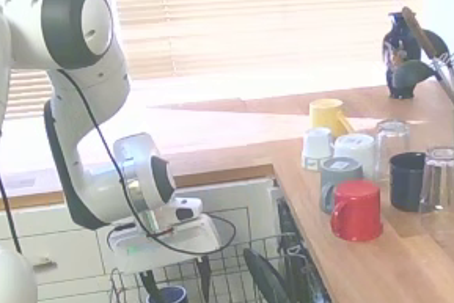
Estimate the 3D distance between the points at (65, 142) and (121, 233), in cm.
30.2
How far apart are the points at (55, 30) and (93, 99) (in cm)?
19.6
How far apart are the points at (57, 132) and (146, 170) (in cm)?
16.8
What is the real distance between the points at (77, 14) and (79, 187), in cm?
38.9
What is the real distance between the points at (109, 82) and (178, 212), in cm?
34.8
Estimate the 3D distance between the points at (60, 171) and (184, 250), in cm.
30.1
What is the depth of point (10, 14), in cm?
66.7
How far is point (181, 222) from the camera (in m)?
1.148
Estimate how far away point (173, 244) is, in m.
1.166
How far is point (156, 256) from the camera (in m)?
1.170
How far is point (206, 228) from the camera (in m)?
1.155
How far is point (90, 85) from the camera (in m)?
0.841
